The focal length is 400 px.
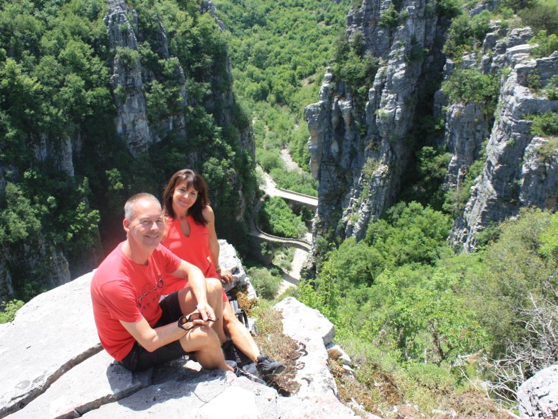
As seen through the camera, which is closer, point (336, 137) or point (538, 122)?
point (538, 122)

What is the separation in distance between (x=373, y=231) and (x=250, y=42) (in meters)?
48.8

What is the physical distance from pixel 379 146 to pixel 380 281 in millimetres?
9710

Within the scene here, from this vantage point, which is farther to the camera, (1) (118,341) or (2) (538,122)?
(2) (538,122)

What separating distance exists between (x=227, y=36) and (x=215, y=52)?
6049 mm

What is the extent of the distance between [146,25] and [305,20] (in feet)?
99.7

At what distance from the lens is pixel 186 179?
4764 millimetres

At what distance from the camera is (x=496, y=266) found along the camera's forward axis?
9.72 m

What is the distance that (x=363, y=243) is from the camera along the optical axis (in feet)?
68.0

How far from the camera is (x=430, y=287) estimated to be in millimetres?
11446

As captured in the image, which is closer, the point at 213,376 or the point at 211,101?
the point at 213,376

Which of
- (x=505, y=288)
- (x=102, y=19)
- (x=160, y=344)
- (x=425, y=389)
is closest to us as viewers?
(x=160, y=344)

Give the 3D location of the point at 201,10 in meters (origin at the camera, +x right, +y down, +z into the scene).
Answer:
(-7.95, -20.39, 41.59)

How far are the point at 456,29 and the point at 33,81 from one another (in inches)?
943

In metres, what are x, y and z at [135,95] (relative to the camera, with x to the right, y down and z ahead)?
(-11.19, -8.88, 31.90)

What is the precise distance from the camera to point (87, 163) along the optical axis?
30.8 meters

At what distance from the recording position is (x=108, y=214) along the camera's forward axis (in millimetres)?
31880

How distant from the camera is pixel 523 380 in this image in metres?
5.75

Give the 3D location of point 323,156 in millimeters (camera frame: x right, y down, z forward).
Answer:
(2906, -3430, 26286)

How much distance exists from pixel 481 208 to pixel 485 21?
9592 millimetres

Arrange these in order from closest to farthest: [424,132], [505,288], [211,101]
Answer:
[505,288] < [424,132] < [211,101]

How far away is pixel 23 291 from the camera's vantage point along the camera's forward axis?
22536 mm

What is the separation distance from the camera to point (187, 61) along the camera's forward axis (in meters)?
38.8
